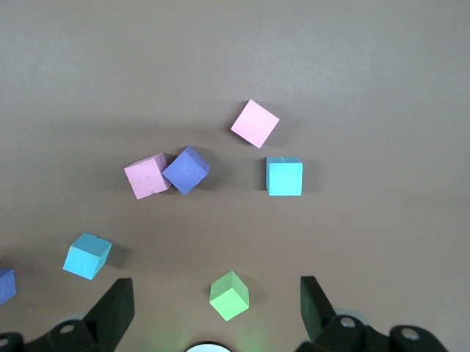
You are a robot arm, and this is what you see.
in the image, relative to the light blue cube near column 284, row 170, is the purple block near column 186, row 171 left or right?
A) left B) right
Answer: A) left
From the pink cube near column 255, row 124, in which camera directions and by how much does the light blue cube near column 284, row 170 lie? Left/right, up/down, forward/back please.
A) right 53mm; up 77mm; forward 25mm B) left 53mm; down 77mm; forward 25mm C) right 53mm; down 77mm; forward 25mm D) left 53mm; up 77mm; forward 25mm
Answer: C) right 53mm; down 77mm; forward 25mm
